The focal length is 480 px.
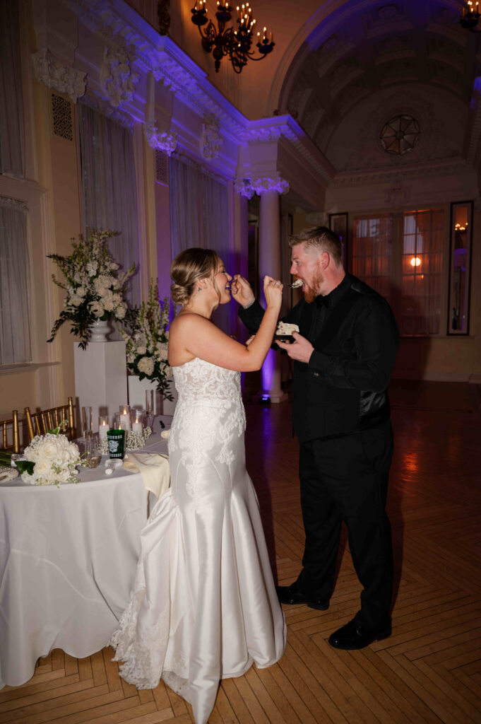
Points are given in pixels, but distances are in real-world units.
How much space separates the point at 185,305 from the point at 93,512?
101 cm

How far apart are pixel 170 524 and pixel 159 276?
181 inches

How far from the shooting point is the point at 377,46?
9.39 meters

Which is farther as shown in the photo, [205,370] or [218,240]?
[218,240]

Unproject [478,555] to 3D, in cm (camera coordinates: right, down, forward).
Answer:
(158, 128, 318)

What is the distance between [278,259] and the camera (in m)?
8.70

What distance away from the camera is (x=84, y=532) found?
7.03 feet

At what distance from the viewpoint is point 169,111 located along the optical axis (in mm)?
6027

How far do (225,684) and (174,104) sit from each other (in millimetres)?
6406

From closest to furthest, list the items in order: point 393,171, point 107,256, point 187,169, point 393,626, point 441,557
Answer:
point 393,626
point 441,557
point 107,256
point 187,169
point 393,171

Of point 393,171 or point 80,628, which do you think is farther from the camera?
point 393,171

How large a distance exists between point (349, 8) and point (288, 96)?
1.51 m

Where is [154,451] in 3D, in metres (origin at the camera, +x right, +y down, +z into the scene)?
(-0.45, 0.47, 2.51)

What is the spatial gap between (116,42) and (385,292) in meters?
8.38

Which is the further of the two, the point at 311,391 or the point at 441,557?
the point at 441,557

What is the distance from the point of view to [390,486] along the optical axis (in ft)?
14.6

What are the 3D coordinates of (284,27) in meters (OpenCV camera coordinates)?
(0.70, -5.37, 7.71)

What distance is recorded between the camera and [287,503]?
4.04m

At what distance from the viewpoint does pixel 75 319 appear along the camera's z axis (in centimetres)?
361

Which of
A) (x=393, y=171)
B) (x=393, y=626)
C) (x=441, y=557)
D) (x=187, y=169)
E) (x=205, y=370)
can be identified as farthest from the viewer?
(x=393, y=171)

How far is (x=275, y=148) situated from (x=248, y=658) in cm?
781

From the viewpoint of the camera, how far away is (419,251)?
11258 millimetres

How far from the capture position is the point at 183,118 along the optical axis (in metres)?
6.55
